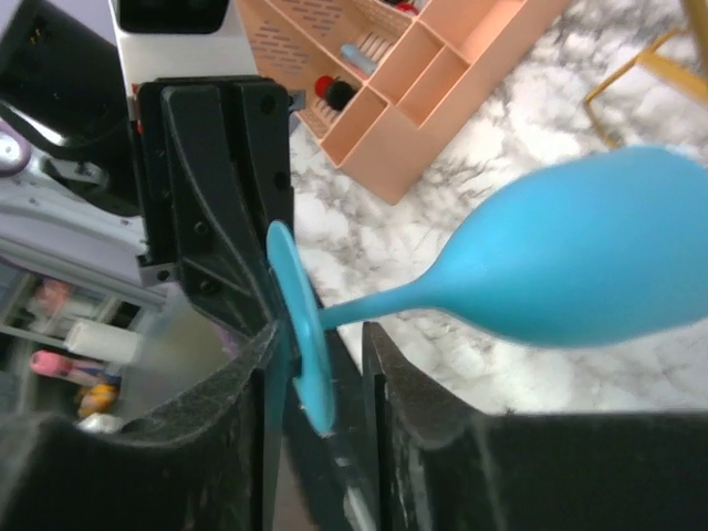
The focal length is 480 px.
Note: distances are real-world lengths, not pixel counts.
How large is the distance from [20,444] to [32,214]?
0.539 meters

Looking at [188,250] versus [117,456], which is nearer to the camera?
[117,456]

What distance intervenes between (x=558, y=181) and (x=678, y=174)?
4.0 cm

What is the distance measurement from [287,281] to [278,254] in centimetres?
1.1

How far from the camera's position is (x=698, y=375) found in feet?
0.950

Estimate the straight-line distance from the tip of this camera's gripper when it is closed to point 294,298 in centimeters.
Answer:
2.6

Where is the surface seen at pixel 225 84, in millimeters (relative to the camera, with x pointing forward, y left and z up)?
(199, 54, 75)

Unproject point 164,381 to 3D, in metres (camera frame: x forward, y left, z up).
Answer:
(0.781, 0.313, -0.191)

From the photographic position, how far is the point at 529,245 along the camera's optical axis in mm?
169

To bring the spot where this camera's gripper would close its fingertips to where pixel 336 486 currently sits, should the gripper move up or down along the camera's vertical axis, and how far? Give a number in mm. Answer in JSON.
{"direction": "down", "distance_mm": 188}

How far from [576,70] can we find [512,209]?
0.335m

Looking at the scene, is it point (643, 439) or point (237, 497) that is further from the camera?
point (237, 497)

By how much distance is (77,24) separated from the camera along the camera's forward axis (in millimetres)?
235

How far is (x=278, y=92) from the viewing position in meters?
0.205

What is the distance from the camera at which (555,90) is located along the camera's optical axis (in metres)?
0.447

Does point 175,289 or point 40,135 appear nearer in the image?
point 40,135

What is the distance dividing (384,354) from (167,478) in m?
0.068

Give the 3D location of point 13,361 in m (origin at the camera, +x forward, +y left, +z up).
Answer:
(2.305, 1.678, -0.472)

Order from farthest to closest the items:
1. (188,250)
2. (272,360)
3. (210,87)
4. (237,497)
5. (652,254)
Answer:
(188,250)
(210,87)
(652,254)
(272,360)
(237,497)

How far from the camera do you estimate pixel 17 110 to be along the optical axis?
243mm

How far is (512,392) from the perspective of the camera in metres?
0.366

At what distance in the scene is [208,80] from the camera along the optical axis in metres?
0.199

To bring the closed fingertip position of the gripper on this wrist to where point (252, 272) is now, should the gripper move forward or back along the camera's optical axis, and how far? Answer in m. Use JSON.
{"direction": "forward", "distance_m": 0.042}

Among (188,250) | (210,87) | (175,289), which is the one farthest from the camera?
(175,289)

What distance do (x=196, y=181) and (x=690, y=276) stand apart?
0.605 feet

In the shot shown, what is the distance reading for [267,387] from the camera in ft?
0.328

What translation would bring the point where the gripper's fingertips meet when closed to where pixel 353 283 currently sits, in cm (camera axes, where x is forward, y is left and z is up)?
(39.4, -0.7, -0.1)
